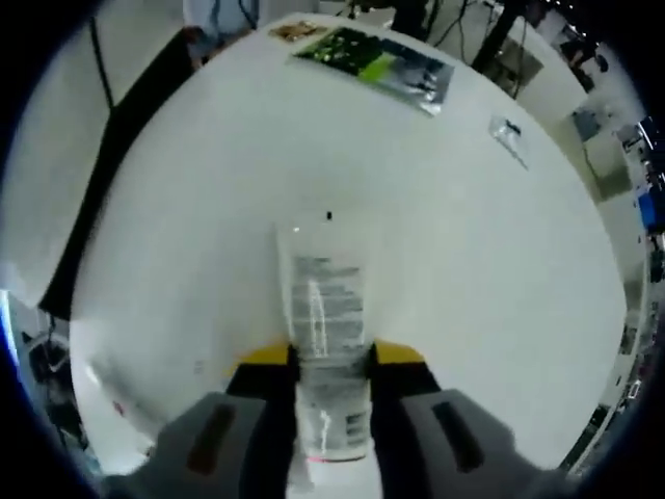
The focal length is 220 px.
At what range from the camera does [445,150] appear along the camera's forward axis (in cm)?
14.7

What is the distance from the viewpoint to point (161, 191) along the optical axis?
0.447 ft

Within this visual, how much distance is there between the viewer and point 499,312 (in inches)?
5.03

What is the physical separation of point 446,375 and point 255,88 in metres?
0.286

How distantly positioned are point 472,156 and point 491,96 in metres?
0.136

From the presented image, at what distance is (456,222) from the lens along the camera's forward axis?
0.452 ft

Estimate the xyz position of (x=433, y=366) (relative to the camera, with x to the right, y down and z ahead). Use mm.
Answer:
(68, 82, 121)

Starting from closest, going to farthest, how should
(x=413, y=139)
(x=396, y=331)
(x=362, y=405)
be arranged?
(x=362, y=405) → (x=396, y=331) → (x=413, y=139)

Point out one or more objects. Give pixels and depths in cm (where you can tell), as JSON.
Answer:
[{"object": "tube", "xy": [324, 312]}, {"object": "table", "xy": [187, 229], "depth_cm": 13.2}]

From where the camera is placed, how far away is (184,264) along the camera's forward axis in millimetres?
128

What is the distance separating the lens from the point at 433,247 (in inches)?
5.29

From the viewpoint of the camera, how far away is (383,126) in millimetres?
148

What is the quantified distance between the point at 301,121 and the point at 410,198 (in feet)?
0.330

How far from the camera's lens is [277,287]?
12.8 cm

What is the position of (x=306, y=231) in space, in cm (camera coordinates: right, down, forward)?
(-1.7, -1.0, 13.2)

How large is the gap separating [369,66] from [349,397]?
0.889ft

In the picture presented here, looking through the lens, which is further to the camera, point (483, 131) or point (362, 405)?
point (483, 131)

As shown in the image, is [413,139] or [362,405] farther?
[413,139]
